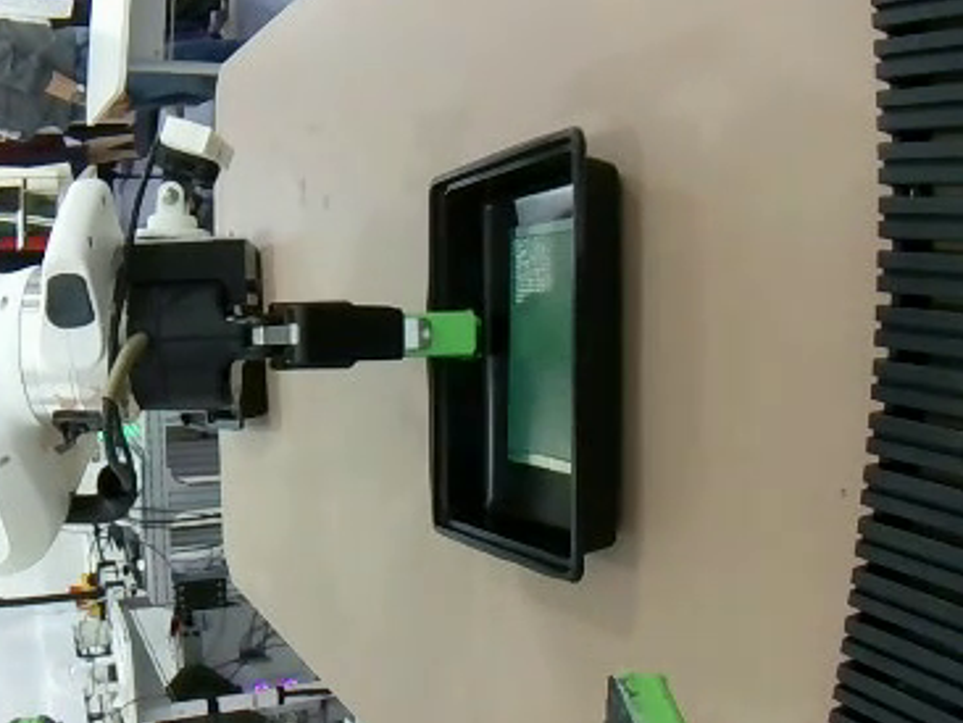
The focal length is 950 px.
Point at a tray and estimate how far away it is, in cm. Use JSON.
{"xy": [595, 353], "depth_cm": 39.7}
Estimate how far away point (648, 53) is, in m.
0.363
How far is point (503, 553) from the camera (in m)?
0.461
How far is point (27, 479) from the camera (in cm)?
48.0
